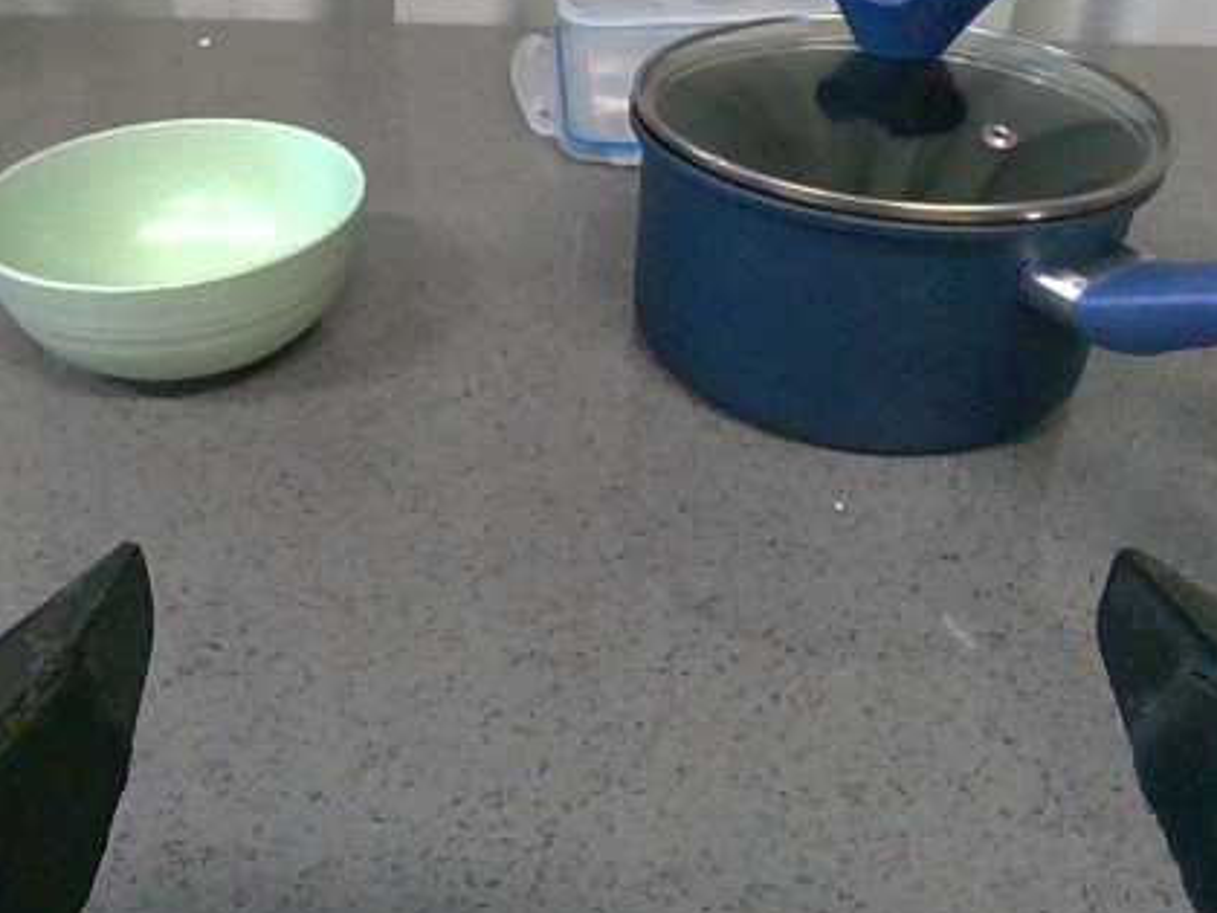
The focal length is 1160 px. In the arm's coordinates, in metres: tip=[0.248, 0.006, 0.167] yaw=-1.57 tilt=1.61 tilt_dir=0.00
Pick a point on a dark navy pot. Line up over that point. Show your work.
Dark navy pot: pixel (902, 262)
Going straight down, the gripper lands: below the image
Error right in the image ≈ 0.097 m
Error up in the image ≈ 0.208 m
Image right, in the arm's axes = (cos(yaw), sin(yaw)) = (cos(-1.57), sin(-1.57)) = (0.001, -1.000)
Image up, in the arm's axes = (-sin(yaw), cos(yaw)) = (1.000, 0.001)
Move = error right × image right + error up × image up = 0.097 × (0.001, -1.000) + 0.208 × (1.000, 0.001) = (0.208, -0.097) m
Target = tip + move = (0.248, 0.006) + (0.208, -0.097) = (0.456, -0.091) m
Length of the move = √(0.208² + (-0.097)²) = 0.230 m
Lined up to begin with (within 0.02 m)? 0.230 ≥ 0.02, so no
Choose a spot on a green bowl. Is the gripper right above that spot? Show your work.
Green bowl: pixel (163, 244)
Going straight down, the gripper lands: below the image
Error right in the image ≈ -0.146 m
Error up in the image ≈ 0.330 m
Image right, in the arm's axes = (cos(yaw), sin(yaw)) = (cos(-1.57), sin(-1.57)) = (0.001, -1.000)
Image up, in the arm's axes = (-sin(yaw), cos(yaw)) = (1.000, 0.001)
Move = error right × image right + error up × image up = -0.146 × (0.001, -1.000) + 0.330 × (1.000, 0.001) = (0.330, 0.146) m
Target = tip + move = (0.248, 0.006) + (0.330, 0.146) = (0.578, 0.152) m
Length of the move = √(0.330² + 0.146²) = 0.361 m
Lined up (within 0.02 m)? 0.361 ≥ 0.02, so no
